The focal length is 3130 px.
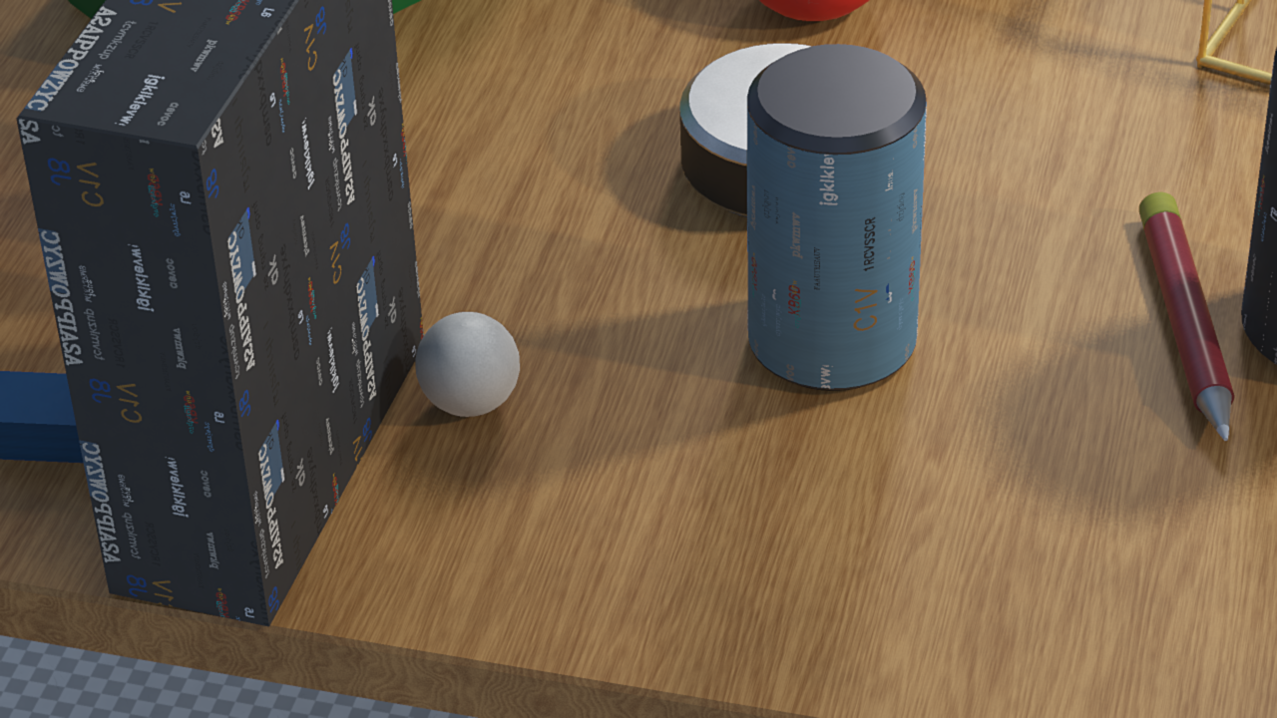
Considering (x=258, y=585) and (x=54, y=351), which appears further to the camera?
(x=54, y=351)

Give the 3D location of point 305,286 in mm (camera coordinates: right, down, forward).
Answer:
(-116, -25, 1092)

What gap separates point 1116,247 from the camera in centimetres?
126.7

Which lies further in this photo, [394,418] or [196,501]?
[394,418]

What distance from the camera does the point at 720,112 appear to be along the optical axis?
128.5 cm

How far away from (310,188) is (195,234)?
3.36 inches

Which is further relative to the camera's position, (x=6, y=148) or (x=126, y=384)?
(x=6, y=148)

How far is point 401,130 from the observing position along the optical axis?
1.161 meters

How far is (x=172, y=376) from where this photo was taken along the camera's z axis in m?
1.048

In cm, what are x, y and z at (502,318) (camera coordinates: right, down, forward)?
(-5.4, -1.6, 124.4)

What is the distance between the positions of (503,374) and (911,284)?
0.520 feet

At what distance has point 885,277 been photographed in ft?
3.839

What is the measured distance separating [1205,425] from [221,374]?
0.383m

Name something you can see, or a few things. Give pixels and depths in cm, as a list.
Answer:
- box (224,279): 101.8 cm
- can (834,215): 114.4 cm

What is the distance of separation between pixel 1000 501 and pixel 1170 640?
3.56 inches

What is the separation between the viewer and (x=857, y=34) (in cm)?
138.5

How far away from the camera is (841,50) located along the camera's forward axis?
3.827 ft

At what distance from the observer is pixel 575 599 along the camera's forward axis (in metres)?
1.124
